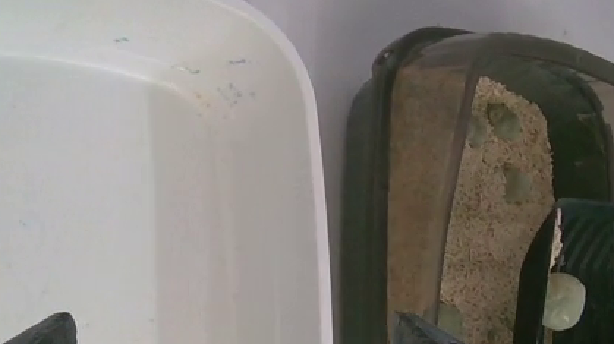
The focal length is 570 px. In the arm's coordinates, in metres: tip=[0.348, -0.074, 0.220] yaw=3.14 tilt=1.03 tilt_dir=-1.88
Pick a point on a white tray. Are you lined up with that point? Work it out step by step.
White tray: pixel (22, 129)
Going straight down, the gripper lands at: (78, 315)
Error right in the picture ~ -0.032 m
Error up in the picture ~ 0.106 m
Picture right, in the arm's axes = (cos(yaw), sin(yaw)) = (cos(3.14), sin(3.14)) = (-1.000, 0.002)
Picture up, in the arm's axes = (-sin(yaw), cos(yaw)) = (-0.002, -1.000)
Move = error right * picture right + error up * picture up = -0.032 * (-1.000, 0.002) + 0.106 * (-0.002, -1.000) = (0.032, -0.106) m
New position = tip + move = (0.348, -0.074) + (0.032, -0.106) = (0.380, -0.180) m
Distance to move = sqrt(0.032**2 + (-0.106)**2) = 0.111 m
Lined up (within 0.02 m)? 0.111 >= 0.02, so no
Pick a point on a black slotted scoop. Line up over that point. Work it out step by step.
Black slotted scoop: pixel (611, 246)
Going straight down, the gripper lands at: (78, 315)
Error right in the picture ~ 0.312 m
Error up in the picture ~ 0.038 m
Picture right, in the arm's axes = (cos(yaw), sin(yaw)) = (cos(3.14), sin(3.14)) = (-1.000, 0.002)
Picture up, in the arm's axes = (-sin(yaw), cos(yaw)) = (-0.002, -1.000)
Move = error right * picture right + error up * picture up = 0.312 * (-1.000, 0.002) + 0.038 * (-0.002, -1.000) = (-0.312, -0.037) m
New position = tip + move = (0.348, -0.074) + (-0.312, -0.037) = (0.036, -0.111) m
Distance to move = sqrt((-0.312)**2 + (-0.037)**2) = 0.314 m
Lined up to begin with (within 0.02 m)? 0.314 >= 0.02, so no
